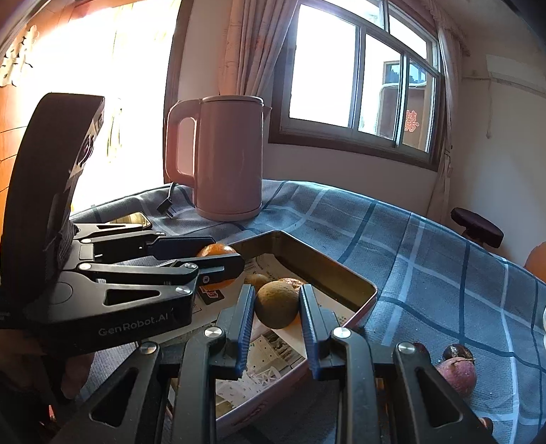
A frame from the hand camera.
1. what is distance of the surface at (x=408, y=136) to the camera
1.60 meters
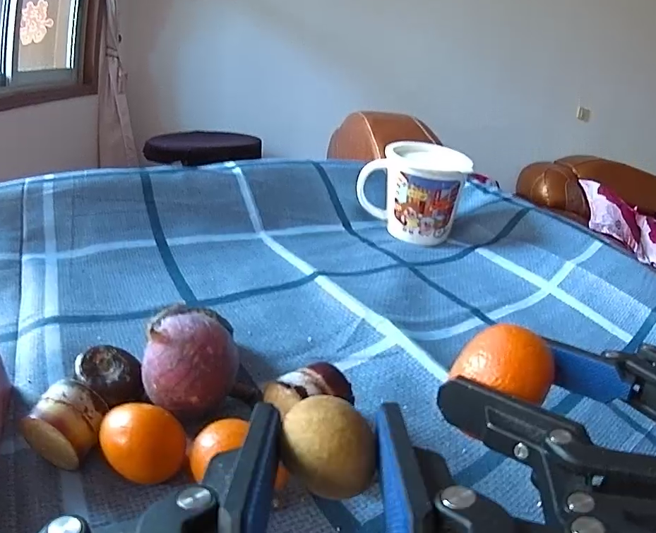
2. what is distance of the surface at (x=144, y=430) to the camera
0.15 meters
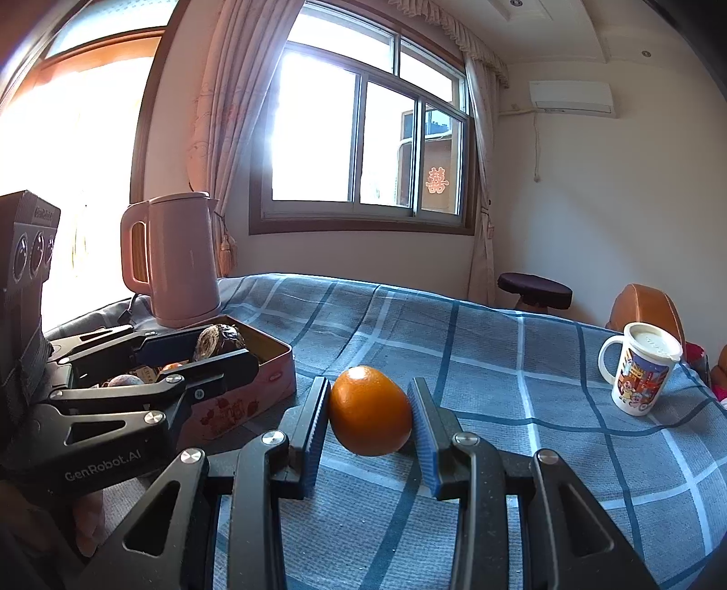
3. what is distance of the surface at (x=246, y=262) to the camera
1.15 meters
